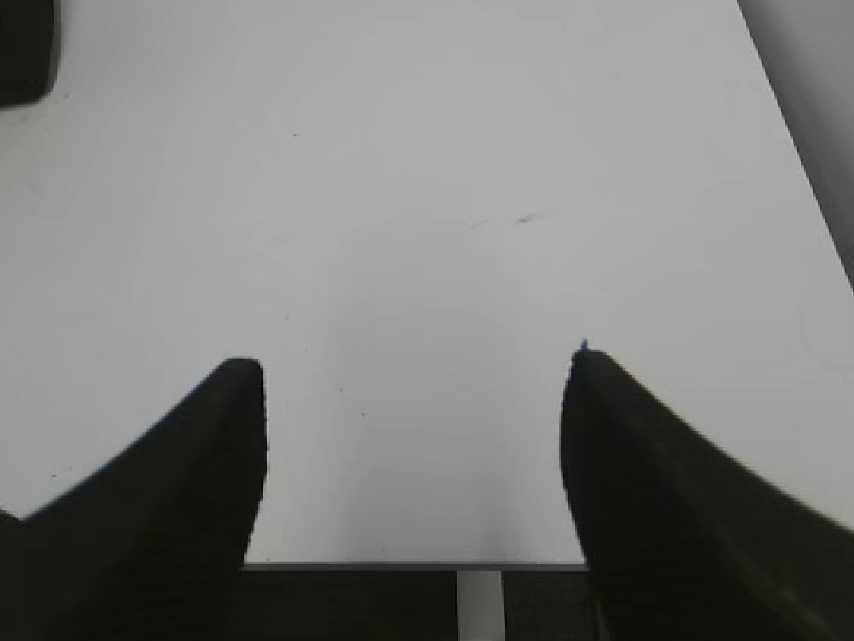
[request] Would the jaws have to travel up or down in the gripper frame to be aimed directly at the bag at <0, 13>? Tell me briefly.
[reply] Move up.
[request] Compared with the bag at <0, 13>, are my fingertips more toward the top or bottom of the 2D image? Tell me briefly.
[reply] The fingertips are nearer the bottom of the 2D image than the bag at <0, 13>.
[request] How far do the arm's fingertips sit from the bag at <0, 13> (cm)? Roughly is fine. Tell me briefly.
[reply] 32 centimeters in a straight line.
